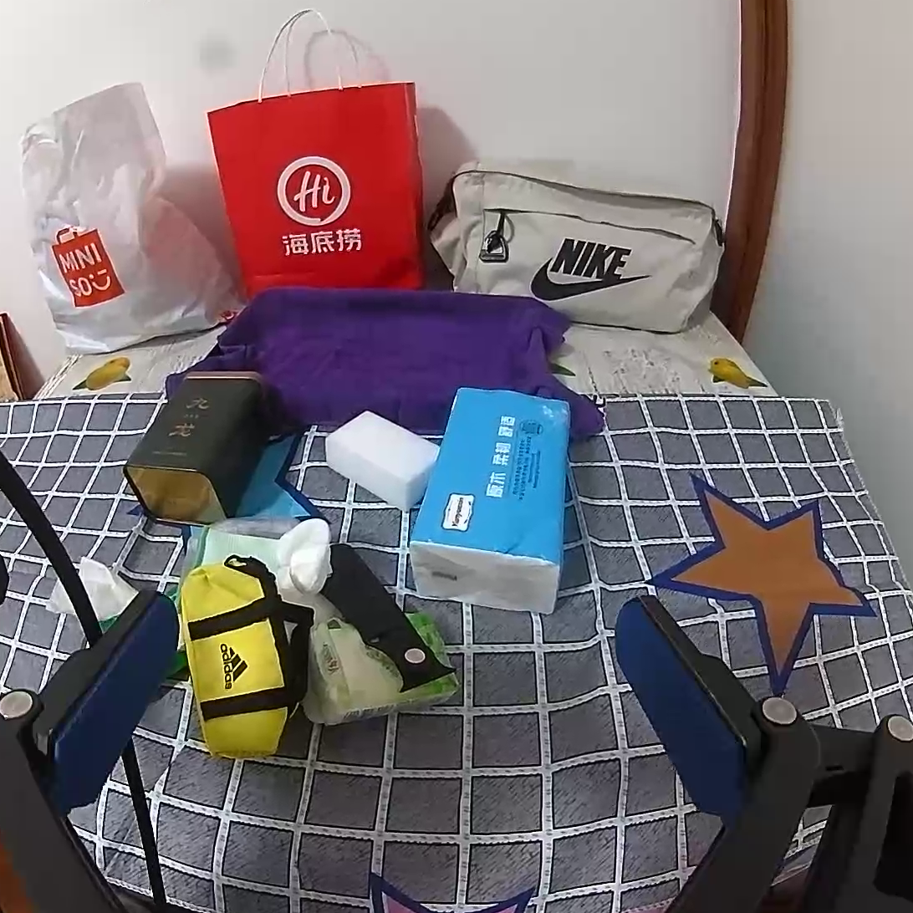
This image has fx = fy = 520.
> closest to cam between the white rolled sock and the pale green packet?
pale green packet
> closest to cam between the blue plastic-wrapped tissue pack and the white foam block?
blue plastic-wrapped tissue pack
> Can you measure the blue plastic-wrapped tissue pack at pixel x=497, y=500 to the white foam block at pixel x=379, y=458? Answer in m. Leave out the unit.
0.11
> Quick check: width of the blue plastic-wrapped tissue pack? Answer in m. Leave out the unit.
0.09
